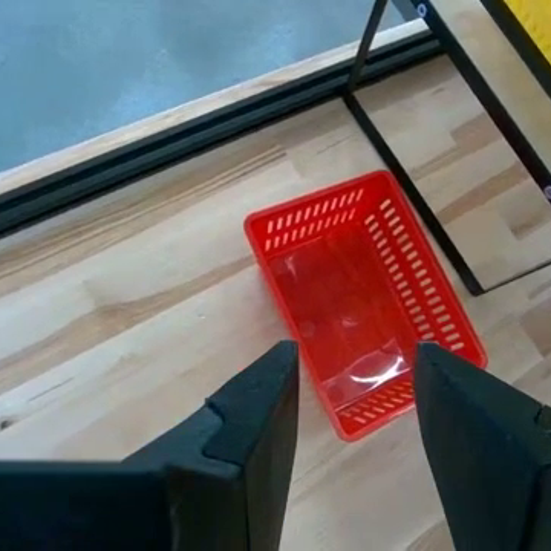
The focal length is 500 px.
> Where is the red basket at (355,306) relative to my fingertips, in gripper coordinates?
0.016 m right, 0.092 m down and 0.249 m forward
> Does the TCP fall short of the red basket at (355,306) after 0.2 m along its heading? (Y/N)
Y
